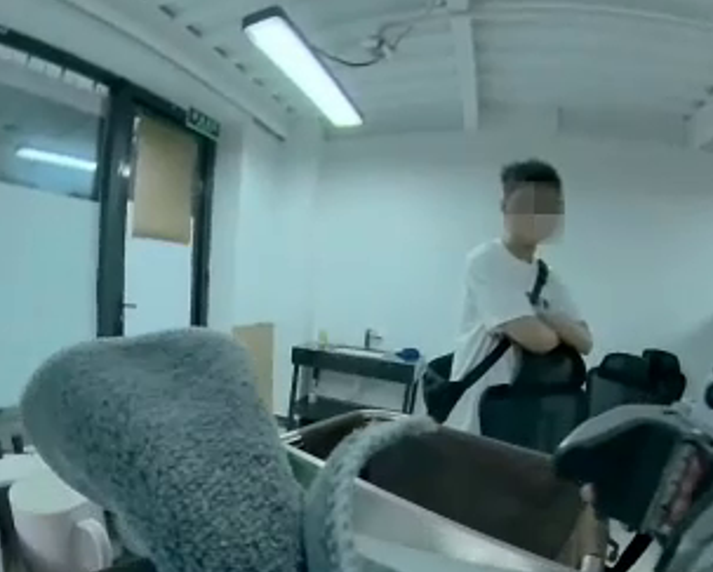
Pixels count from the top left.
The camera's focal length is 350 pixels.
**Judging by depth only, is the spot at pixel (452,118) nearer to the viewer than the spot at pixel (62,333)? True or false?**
false

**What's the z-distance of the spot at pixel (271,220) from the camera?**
302 centimeters.

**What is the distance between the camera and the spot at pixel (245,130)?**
About 262 centimeters from the camera.

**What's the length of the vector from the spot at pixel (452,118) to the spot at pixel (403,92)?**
About 48 centimeters apart.

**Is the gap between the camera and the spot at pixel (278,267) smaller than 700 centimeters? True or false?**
true

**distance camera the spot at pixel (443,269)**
The spot at pixel (443,269) sits about 294 centimeters away.

